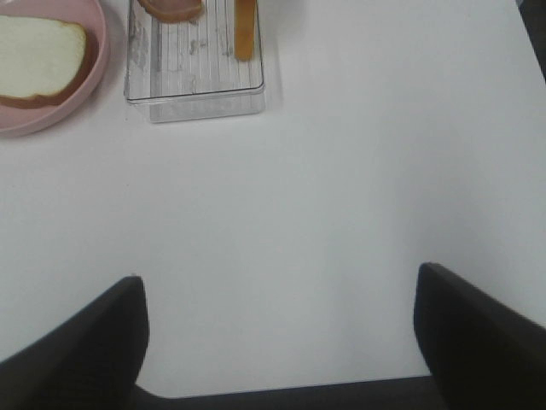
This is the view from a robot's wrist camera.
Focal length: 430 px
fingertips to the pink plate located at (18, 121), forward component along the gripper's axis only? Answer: about 343 mm
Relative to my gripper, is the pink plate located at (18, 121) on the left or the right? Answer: left
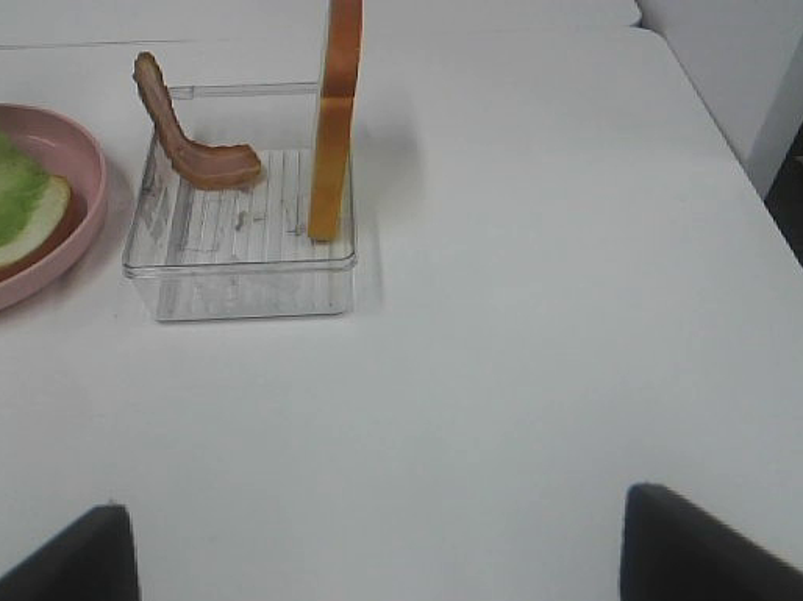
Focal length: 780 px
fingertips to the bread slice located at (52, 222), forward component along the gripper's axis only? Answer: about 395 mm
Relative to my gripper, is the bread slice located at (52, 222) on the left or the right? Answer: left
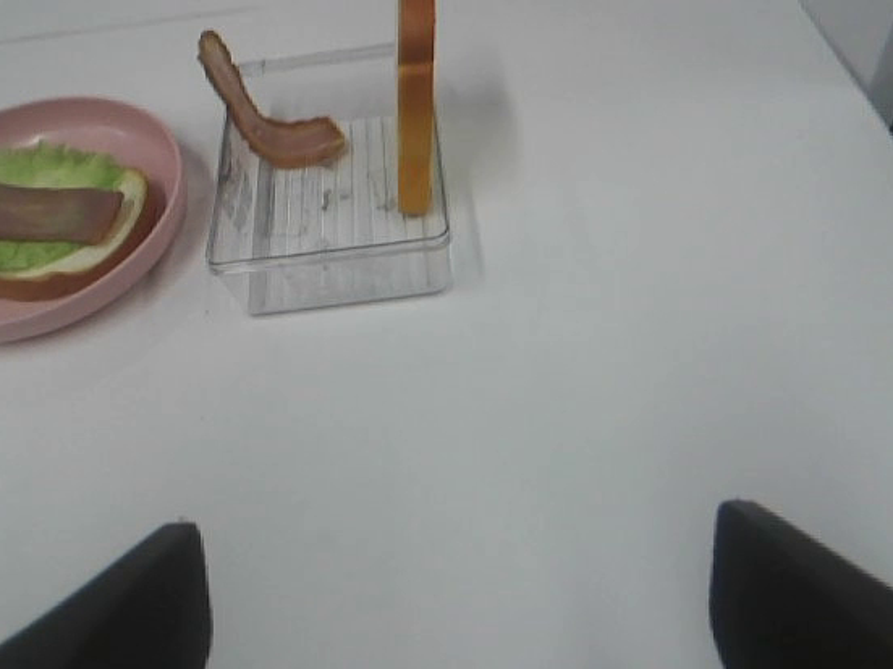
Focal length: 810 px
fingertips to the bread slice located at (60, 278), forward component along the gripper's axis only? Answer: about 359 mm
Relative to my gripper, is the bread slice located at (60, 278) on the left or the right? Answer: left
